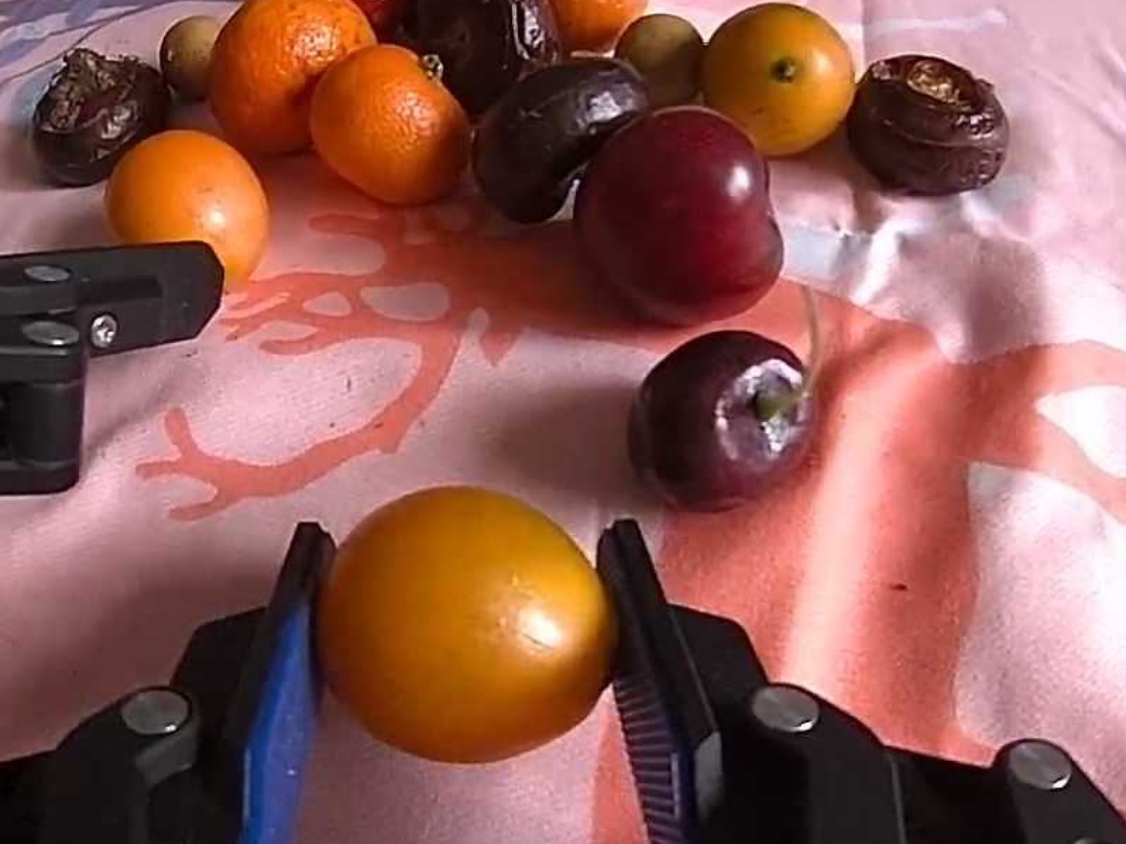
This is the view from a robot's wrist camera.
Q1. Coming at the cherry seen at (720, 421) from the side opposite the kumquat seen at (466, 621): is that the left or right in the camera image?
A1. Right

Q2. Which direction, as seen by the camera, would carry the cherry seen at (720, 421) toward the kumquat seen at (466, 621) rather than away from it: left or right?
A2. Left

